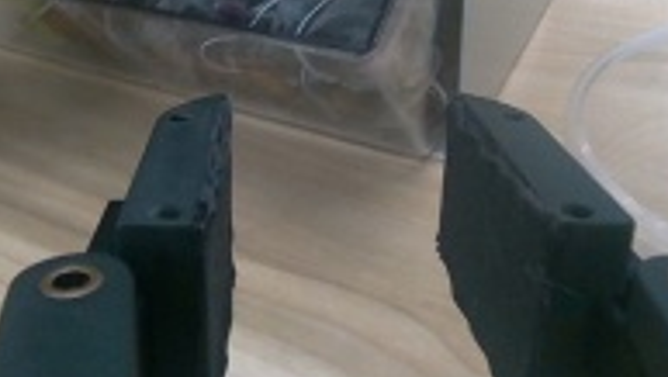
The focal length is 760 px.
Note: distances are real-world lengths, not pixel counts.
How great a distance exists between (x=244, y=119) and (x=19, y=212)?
0.095 metres

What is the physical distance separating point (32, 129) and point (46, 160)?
0.026m

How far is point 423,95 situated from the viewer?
248 millimetres

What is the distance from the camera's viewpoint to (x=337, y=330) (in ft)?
0.757

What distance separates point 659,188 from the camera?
0.835 ft

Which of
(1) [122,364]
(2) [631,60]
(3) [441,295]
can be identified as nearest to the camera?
(1) [122,364]

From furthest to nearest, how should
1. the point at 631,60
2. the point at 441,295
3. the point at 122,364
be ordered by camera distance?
the point at 631,60
the point at 441,295
the point at 122,364

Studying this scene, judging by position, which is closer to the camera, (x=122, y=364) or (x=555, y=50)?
(x=122, y=364)

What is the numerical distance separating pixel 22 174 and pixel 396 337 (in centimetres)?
16.9

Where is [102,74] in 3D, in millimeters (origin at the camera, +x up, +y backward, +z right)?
(53, -340, -108)

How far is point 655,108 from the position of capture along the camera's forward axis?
28.1 centimetres

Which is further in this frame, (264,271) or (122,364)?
(264,271)

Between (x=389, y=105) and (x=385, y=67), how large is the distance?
26mm

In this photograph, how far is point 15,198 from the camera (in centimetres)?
28.9

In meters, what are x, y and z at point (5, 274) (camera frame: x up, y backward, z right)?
(-0.031, -0.261, -0.116)

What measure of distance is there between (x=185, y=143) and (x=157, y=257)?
0.020 meters

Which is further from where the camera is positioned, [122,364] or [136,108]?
[136,108]

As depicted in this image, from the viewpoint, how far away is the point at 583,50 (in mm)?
312

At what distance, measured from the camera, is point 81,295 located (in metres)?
0.067

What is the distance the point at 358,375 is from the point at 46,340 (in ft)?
0.545

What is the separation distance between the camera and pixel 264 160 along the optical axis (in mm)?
287

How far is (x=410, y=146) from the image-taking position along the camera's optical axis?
268 mm

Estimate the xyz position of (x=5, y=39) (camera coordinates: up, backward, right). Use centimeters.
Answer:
(7.4, -36.0, -16.5)
